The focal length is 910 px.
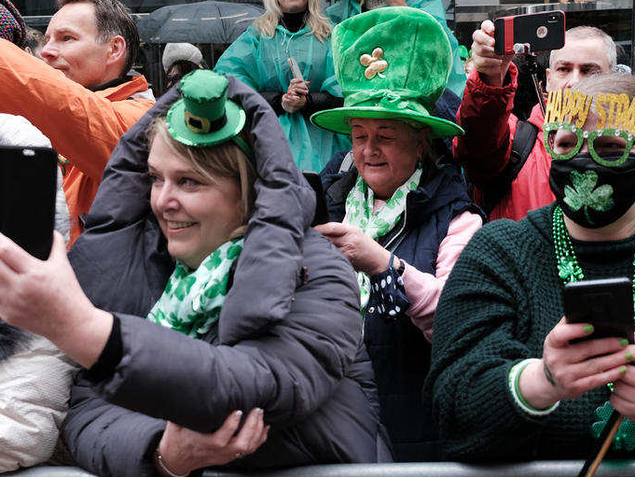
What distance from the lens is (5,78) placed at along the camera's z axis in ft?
8.83

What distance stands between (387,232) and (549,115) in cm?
82

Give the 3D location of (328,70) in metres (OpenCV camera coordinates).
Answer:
(0.06, -0.88, 4.81)

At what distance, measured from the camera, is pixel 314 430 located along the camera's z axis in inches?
79.1

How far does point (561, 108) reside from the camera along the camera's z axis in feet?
6.98

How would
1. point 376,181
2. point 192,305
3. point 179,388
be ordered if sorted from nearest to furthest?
point 179,388
point 192,305
point 376,181

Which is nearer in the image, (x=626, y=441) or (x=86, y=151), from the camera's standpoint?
(x=626, y=441)

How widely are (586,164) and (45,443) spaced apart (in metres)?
1.39

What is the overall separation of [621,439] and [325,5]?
557cm

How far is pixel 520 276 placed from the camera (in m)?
2.14

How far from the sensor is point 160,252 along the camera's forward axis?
7.12 feet

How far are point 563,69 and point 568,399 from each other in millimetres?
1967

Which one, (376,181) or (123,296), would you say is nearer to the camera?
(123,296)

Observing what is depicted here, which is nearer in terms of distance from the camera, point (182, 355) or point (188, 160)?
point (182, 355)

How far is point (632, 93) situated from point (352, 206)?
3.42ft

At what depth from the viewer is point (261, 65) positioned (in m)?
4.84

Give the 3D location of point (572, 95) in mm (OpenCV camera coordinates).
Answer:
(588, -328, 2118)

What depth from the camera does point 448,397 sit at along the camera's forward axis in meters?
2.06

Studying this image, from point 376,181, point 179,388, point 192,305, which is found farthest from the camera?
point 376,181

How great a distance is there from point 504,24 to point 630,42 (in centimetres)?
483

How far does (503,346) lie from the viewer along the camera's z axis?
2.04 meters

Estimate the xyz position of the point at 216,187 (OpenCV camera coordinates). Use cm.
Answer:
(-23, -12, 205)

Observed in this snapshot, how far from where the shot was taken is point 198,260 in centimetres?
210
